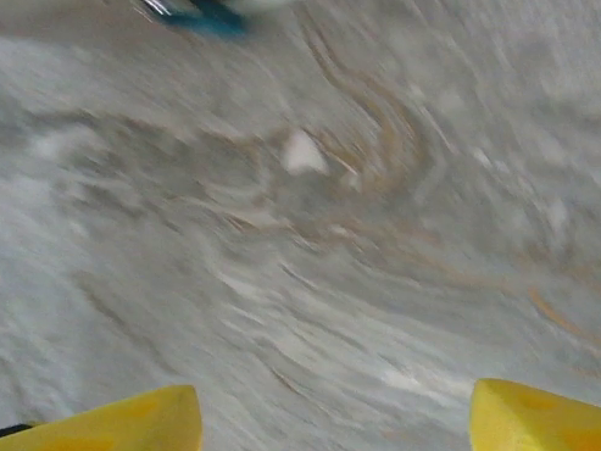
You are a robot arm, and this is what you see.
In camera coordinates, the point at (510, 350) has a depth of 0.166 meters.
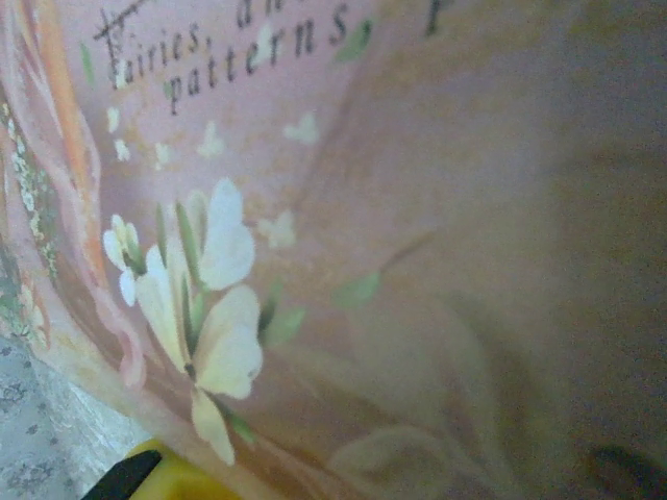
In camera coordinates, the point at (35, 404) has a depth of 0.570 meters.
